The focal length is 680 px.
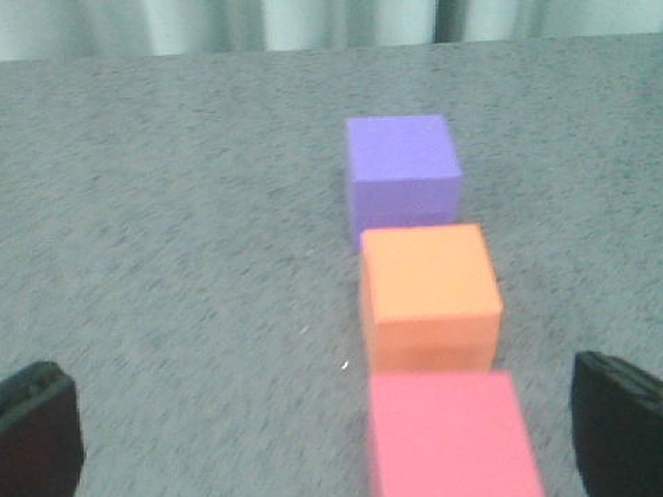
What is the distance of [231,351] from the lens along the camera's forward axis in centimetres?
37.3

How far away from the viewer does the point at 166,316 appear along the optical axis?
1.278 feet

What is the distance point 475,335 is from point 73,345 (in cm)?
21.5

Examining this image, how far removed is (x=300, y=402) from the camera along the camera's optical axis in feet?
1.15

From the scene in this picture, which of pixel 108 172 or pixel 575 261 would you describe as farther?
pixel 108 172

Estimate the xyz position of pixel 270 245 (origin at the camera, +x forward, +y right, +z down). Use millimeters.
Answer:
(430, -39, -2)

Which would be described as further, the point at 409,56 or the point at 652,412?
the point at 409,56

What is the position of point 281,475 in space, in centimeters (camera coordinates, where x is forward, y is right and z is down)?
(32.3, -2.4, 10.7)

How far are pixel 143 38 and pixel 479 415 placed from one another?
1.485 feet

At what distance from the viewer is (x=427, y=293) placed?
322 millimetres

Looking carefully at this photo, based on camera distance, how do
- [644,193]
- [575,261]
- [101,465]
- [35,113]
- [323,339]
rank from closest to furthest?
[101,465] → [323,339] → [575,261] → [644,193] → [35,113]

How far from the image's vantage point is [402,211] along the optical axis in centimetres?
40.4

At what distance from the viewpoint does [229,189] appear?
1.530 feet

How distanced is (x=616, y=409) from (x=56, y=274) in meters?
0.38

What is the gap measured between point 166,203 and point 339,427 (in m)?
0.20

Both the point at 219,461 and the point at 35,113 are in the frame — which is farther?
the point at 35,113

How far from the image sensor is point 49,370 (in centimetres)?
9.1

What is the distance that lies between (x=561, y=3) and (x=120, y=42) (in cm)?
39.2

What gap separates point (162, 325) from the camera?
385mm

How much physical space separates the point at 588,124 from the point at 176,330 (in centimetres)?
33.9

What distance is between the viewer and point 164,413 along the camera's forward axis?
1.133 ft

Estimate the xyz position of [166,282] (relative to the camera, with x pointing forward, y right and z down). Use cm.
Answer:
(40.7, -9.8, 2.0)

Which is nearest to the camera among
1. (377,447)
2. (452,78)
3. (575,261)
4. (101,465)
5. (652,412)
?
(652,412)
